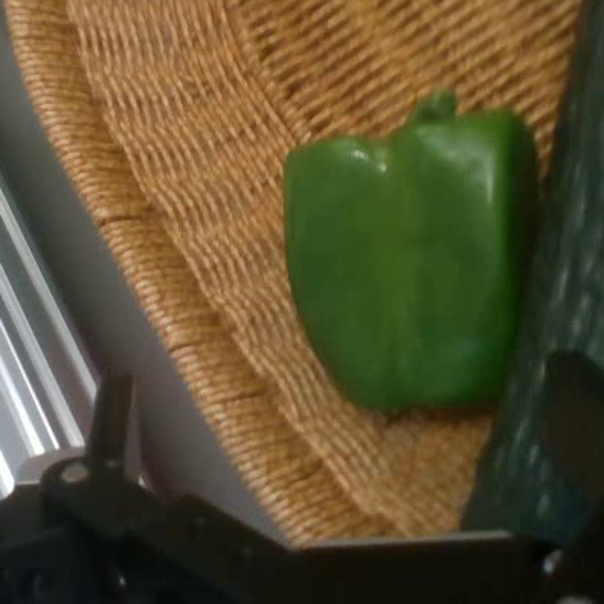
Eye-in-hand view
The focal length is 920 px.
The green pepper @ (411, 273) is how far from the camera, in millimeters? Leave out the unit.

228

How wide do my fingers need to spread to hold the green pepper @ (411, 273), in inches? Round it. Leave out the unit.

2

